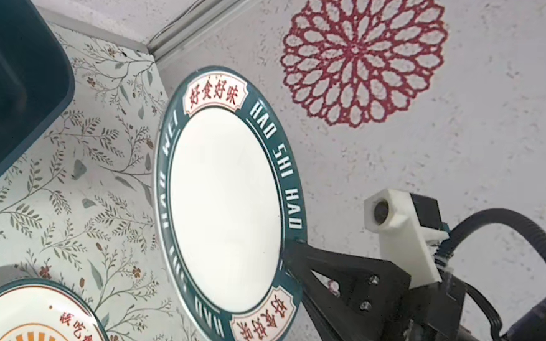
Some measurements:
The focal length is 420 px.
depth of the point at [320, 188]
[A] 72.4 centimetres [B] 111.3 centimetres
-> A
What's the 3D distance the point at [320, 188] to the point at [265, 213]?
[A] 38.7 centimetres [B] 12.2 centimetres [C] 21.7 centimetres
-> A
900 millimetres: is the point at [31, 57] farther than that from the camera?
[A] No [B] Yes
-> A
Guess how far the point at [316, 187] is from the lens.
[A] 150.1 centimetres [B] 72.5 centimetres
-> B
